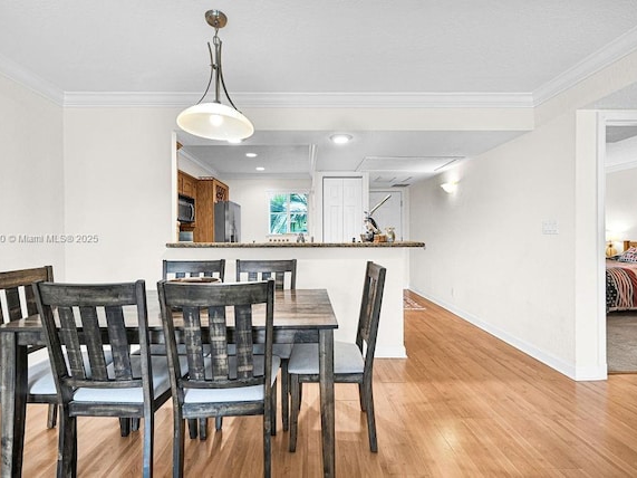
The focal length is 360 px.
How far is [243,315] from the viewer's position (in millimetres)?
1417

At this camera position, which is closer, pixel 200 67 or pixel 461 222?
pixel 200 67

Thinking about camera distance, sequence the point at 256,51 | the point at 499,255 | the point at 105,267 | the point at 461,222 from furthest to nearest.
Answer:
the point at 461,222
the point at 499,255
the point at 105,267
the point at 256,51

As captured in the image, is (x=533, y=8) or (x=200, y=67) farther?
(x=200, y=67)

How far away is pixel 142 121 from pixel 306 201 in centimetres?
422

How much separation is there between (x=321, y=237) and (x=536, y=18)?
3942mm

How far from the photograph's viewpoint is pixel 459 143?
3850 mm

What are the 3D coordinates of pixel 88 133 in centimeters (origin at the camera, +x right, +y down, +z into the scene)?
(-211, -97, 325)

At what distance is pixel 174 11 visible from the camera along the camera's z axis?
2077mm

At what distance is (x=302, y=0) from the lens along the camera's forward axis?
1992 mm

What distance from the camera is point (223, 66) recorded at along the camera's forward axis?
2.71m

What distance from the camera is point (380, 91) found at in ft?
10.5

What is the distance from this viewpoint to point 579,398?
8.43ft

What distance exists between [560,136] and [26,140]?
4.35 metres

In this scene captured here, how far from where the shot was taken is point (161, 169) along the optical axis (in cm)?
329

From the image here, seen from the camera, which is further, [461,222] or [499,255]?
[461,222]

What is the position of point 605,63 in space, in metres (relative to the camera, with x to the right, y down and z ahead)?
(2.04, -1.25, 2.62)

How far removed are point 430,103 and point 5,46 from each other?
10.8 ft

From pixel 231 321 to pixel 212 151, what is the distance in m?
4.02

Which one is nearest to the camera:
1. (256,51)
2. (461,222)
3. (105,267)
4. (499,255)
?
(256,51)

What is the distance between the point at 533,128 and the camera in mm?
3401

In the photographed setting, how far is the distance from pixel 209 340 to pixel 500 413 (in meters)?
1.94

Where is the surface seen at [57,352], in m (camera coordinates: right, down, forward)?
(-1.08, 0.47, 1.46)
